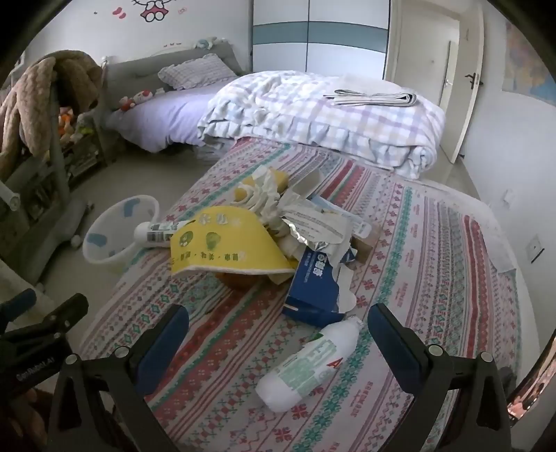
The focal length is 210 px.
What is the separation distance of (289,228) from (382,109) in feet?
1.19

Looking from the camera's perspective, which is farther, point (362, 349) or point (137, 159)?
point (137, 159)

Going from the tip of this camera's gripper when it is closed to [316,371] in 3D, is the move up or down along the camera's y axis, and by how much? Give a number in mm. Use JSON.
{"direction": "down", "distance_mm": 68}

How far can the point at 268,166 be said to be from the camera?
1.426ft

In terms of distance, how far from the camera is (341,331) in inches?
7.01

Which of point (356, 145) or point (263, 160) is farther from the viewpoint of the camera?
point (263, 160)

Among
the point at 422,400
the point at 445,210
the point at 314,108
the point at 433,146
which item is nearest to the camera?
the point at 422,400

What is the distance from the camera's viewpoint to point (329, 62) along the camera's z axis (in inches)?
65.80

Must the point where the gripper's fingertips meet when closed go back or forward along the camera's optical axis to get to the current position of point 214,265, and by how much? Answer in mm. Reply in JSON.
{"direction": "forward", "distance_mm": 46}

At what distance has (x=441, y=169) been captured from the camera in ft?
4.67

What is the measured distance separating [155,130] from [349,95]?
95.6 centimetres

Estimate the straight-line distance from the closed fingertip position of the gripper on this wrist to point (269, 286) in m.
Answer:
0.12

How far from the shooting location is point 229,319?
216 millimetres

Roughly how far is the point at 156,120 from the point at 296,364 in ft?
3.75

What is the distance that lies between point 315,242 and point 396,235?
7.01 inches

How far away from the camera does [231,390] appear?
0.17 metres

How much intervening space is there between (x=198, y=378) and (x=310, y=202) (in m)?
0.23

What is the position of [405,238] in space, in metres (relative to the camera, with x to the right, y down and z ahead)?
(0.205, -0.009, 0.307)

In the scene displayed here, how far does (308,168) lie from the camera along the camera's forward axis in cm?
43.6

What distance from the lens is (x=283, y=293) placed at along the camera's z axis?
24.1 cm

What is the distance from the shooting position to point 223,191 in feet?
1.22

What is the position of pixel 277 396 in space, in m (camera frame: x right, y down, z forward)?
(-0.002, 0.122, 0.140)

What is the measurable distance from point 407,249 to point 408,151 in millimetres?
233

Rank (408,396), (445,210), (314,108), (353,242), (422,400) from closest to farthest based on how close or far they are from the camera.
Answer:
(422,400) < (408,396) < (353,242) < (445,210) < (314,108)

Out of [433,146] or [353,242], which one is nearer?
[353,242]

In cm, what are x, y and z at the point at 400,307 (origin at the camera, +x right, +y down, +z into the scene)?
(14.9, 7.8, 22.7)

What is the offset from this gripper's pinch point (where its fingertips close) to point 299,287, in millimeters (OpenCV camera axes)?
(19, 6, 77)
